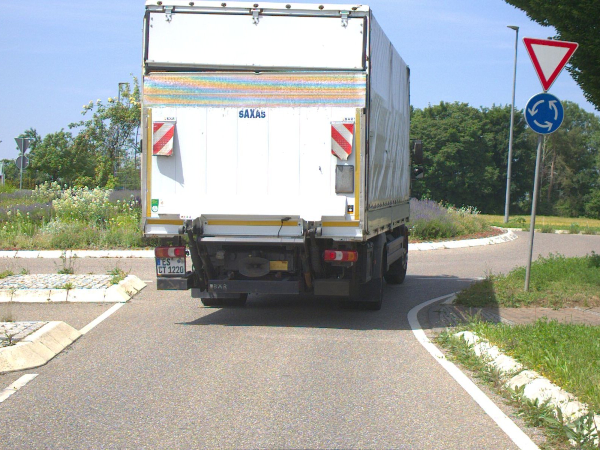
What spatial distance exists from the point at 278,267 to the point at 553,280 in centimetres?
675

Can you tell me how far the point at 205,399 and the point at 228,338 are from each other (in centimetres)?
404

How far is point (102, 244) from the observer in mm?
29060

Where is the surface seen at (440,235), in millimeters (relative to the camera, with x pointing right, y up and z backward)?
(3558, -273, -32561)

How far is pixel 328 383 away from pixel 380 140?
4245 millimetres

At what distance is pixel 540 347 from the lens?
1125 cm

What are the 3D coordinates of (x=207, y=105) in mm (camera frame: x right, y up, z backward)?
(-1011, 1294, -14036)

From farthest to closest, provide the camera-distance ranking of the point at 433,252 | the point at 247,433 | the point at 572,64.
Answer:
the point at 433,252
the point at 572,64
the point at 247,433

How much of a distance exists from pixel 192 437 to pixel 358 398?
1934mm

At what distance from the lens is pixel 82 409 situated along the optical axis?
29.4 ft

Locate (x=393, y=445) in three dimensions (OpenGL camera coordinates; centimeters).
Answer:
(58, -136, -797)

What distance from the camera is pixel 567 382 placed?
949cm

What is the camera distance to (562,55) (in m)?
18.4

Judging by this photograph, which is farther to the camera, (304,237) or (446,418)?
(304,237)

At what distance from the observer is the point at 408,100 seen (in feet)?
61.4

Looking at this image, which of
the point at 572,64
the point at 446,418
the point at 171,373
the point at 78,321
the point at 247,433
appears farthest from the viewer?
the point at 572,64

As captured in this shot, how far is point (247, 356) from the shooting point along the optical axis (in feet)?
39.1

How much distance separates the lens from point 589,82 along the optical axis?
65.3 feet

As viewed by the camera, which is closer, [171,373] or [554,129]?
[171,373]

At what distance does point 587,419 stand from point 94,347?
5.82m

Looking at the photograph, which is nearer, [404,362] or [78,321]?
[404,362]

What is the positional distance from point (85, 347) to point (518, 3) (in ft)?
34.7

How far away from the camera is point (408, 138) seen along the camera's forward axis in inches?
741
